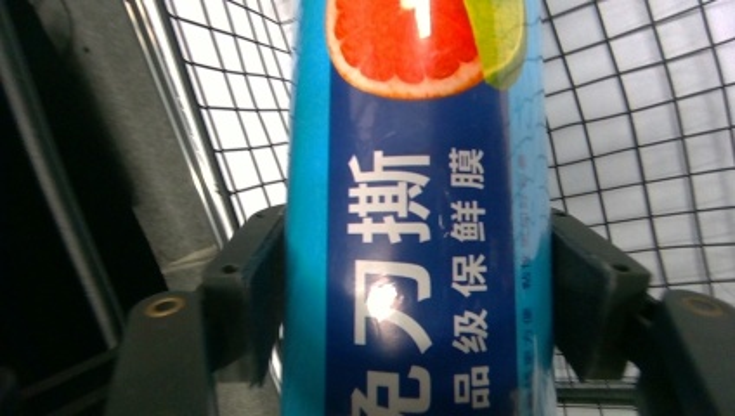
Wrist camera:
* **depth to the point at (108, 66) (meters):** 1.33
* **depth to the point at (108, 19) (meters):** 1.27
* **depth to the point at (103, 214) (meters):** 1.30
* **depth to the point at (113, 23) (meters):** 1.26
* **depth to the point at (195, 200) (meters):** 1.32
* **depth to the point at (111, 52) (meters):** 1.30
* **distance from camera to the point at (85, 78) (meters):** 1.39
